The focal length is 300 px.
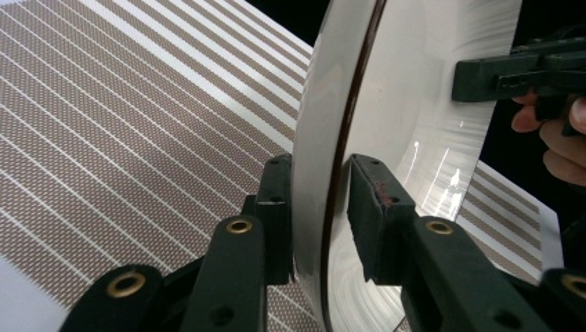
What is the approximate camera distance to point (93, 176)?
0.548ft

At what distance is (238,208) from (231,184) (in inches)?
0.68

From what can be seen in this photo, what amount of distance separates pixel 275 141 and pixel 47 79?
0.154 metres

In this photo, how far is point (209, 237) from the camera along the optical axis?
171 mm

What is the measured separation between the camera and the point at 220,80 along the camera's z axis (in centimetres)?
24.5

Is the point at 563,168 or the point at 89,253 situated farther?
the point at 563,168

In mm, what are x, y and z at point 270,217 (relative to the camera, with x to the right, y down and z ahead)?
(-6, 13, 78)

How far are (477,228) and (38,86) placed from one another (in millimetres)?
339

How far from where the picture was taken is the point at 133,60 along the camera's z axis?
22.5 cm

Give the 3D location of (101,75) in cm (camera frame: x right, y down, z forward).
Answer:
(-13.4, -6.3, 20.8)

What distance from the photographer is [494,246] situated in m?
0.247

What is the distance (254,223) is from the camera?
0.072 m

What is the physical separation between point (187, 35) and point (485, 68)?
0.231m

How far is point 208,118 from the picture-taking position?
218mm

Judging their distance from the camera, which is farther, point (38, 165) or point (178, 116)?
point (178, 116)

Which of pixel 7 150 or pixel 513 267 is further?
pixel 513 267

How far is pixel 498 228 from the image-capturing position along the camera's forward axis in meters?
0.262
